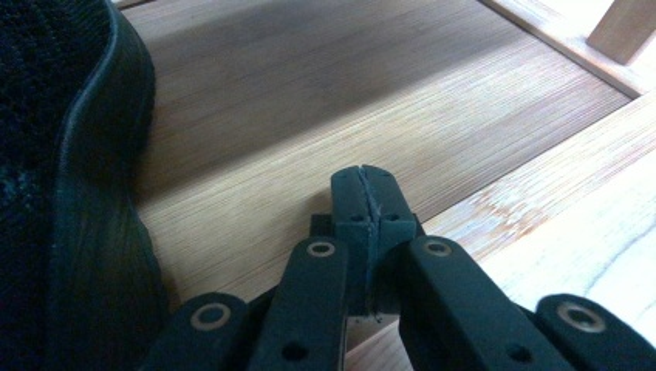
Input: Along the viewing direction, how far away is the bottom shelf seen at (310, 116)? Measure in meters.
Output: 0.141 m
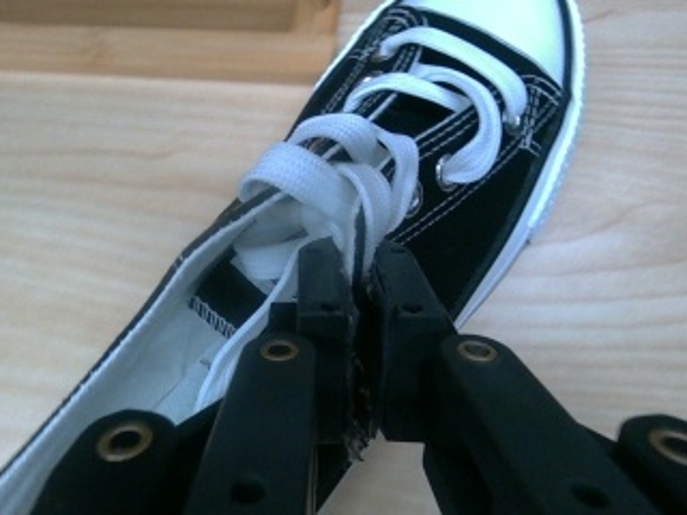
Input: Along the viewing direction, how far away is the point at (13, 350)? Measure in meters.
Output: 0.167 m
